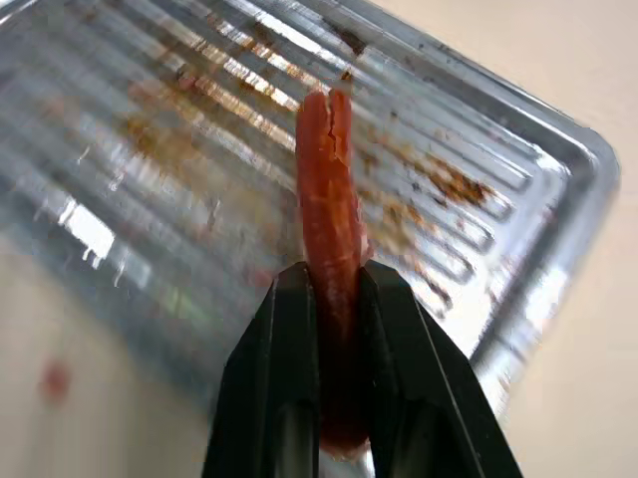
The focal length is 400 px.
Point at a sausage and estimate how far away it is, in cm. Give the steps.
Pixel: (330, 209)
Opposite edges: (319, 91), (354, 449)
Size in pixels = √((354 − 319)² + (449 − 91)²) = 360 px
Real size ≈ 8.4 cm
Distance = focal length × real size / size in pixels = 400 × 8.4 / 360 = 9.3 cm
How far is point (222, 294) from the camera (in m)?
0.120
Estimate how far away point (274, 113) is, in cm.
14.3
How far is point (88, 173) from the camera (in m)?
0.132
